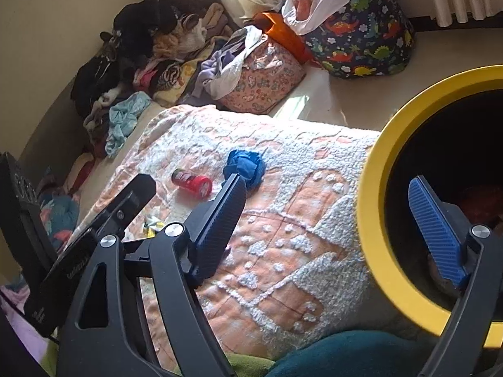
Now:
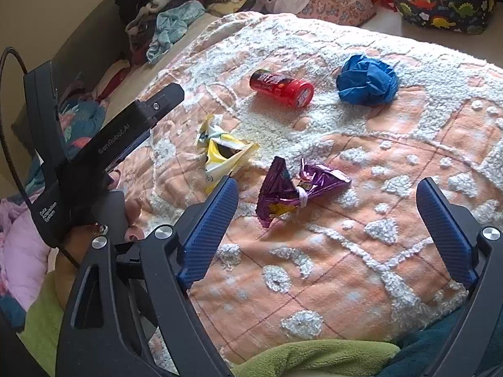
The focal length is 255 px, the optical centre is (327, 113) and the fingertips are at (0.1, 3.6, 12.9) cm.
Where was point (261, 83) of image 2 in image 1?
[177, 181]
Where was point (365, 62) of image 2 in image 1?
[237, 156]
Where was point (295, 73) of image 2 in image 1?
[202, 168]
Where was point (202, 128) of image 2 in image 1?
[144, 219]
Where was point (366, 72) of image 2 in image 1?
[237, 165]
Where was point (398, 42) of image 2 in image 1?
[272, 128]
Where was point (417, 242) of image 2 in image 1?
[269, 287]
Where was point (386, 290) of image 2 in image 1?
[254, 320]
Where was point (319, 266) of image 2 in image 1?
[215, 306]
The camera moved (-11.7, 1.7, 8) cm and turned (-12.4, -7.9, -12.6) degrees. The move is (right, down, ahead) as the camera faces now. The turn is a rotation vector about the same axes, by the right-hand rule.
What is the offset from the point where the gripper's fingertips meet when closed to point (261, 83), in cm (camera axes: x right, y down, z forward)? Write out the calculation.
In image 1: (177, 181)
Lens distortion: too large to triangulate
Depth ≈ 30.5 cm
Right of the camera ≈ -8.2 cm
Down from the camera ≈ -3.7 cm
From the fingertips = (right, down, depth) - fingertips = (-8.2, -3.7, 30.5) - (0.1, 3.6, 12.9) = (-8.3, -7.3, 17.6) cm
Between the fingers? no
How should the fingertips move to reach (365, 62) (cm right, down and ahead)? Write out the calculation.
In image 1: (237, 156)
Lens distortion: too large to triangulate
Depth ≈ 25.8 cm
Right of the camera ≈ 3.9 cm
Down from the camera ≈ -5.3 cm
From the fingertips = (right, down, depth) - fingertips = (3.9, -5.3, 25.8) - (0.1, 3.6, 12.9) = (3.8, -8.9, 12.9) cm
Between the fingers? no
